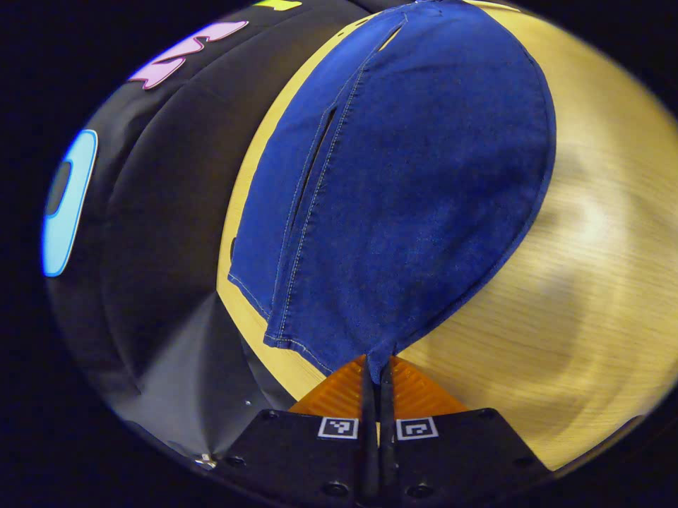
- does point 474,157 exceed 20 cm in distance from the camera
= nope
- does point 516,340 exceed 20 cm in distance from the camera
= nope
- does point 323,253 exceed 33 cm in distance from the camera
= nope
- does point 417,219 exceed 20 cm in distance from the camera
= nope
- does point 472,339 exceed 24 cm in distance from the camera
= nope
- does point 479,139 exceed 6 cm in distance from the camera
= yep
